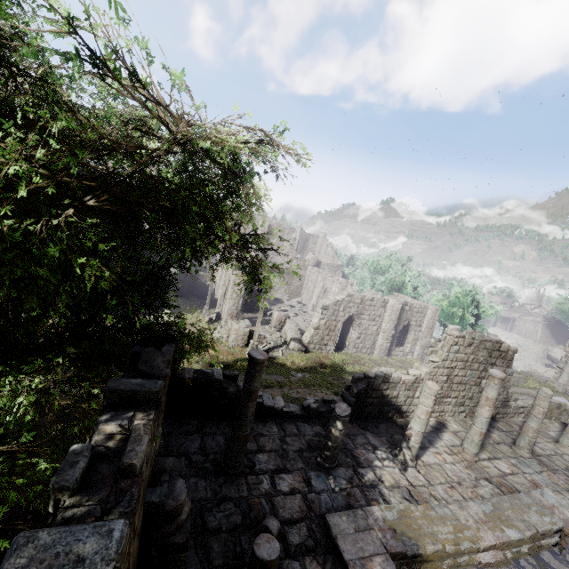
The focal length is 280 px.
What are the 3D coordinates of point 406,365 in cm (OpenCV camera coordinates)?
(1170, 778, 2722)

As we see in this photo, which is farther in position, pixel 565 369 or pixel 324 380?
pixel 565 369

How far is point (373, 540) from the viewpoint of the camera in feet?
24.6

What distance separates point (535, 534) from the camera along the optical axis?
894cm

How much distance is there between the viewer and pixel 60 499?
111 inches

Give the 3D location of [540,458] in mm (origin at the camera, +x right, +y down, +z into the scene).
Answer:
(12192, 8262, 13523)

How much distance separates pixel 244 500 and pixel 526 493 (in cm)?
1049

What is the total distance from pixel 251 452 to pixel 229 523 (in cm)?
257

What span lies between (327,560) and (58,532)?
7.40 m

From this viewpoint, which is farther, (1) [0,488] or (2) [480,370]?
(2) [480,370]

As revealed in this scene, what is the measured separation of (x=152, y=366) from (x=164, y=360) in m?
0.29

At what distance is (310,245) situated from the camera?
181 feet

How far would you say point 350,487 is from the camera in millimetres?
9414

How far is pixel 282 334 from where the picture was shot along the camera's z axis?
2786 cm

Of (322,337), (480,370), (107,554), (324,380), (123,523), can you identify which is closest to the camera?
(107,554)

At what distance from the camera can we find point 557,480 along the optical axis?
12133mm

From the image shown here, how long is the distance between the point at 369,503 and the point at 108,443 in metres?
8.77

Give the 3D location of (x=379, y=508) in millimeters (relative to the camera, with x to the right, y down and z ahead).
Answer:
(2816, 6676, 8461)

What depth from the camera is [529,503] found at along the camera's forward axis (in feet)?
32.8

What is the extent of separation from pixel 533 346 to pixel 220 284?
2522 inches

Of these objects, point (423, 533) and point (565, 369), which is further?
point (565, 369)

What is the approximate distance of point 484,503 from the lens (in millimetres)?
9695

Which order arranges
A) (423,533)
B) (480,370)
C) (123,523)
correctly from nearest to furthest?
(123,523) < (423,533) < (480,370)
